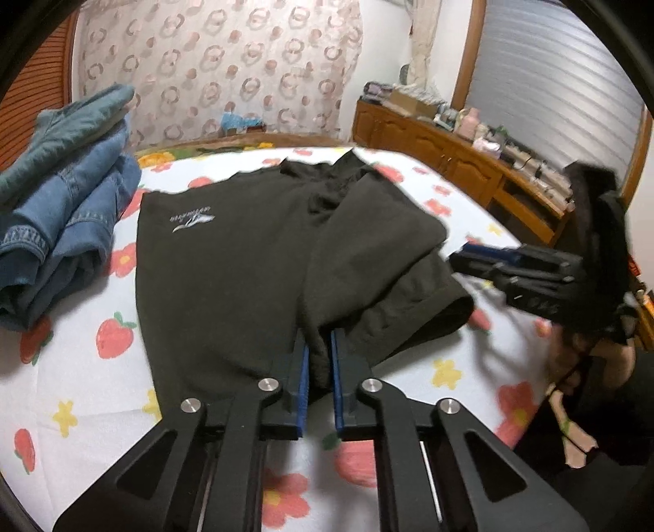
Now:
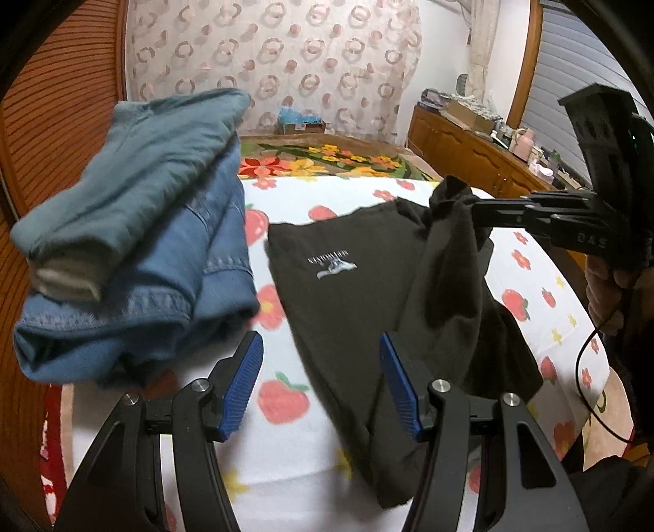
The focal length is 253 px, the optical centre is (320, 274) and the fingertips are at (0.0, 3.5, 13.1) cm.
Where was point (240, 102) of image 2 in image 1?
[119, 94]
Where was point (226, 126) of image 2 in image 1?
[102, 113]
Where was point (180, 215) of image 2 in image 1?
[50, 179]
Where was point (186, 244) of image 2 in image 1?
[49, 199]
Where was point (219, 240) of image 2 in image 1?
[85, 202]
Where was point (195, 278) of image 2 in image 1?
[52, 223]
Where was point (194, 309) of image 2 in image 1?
[52, 249]
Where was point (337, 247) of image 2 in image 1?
[202, 205]
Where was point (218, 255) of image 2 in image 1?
[80, 212]
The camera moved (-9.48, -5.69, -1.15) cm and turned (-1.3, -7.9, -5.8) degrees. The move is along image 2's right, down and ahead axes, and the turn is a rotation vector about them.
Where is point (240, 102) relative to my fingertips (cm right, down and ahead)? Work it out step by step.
Same point in image 1: (119, 94)
Lens distortion: too large to triangulate
Depth ≈ 17.6 cm
Right of the camera ≈ -7.1 cm
Down from the camera ≈ -15.2 cm
Offset = (right, down, depth) - fingertips = (-7.1, -15.2, 17.6) - (0.0, 3.5, 13.1) = (-7.1, -18.7, 4.5) cm
Between the fingers? no
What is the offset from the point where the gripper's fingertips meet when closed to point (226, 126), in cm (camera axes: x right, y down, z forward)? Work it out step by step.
Same point in image 1: (102, 113)
Lens distortion: too large to triangulate
Depth ≈ 15.9 cm
Right of the camera ≈ -7.2 cm
Down from the camera ≈ -11.3 cm
Offset = (right, down, depth) - fingertips = (-7.2, -11.3, 15.9) - (0.0, 3.5, 13.1) = (-7.2, -14.8, 2.8) cm
Between the fingers? no
